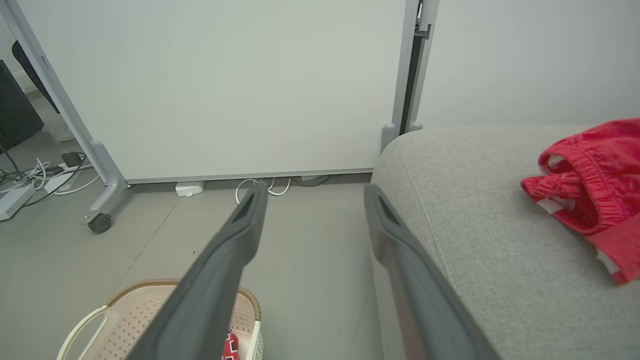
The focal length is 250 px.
Tell me by how much pixel [382, 114] is farther from the camera than pixel [584, 251]. Give it in m. Roughly is fine. -> 0.51
Estimate the camera's range to pixel [367, 77]. Give it in m. Roughly is fine. -> 0.65
Pixel [210, 136] — depth? Give it in m. Roughly is fine. -> 0.76
Between pixel [367, 77] and pixel [540, 334], how far is it? Give it in m. Roughly is fine. -> 0.62
Need depth of pixel [570, 271] from the camera. Give it in m. Roughly is fine. -> 0.20
Find the distance between pixel [540, 334] and the camera. Give it in m. Roughly is fine. -> 0.17
distance camera pixel [582, 267]
Give it in m. Roughly is fine. -> 0.20
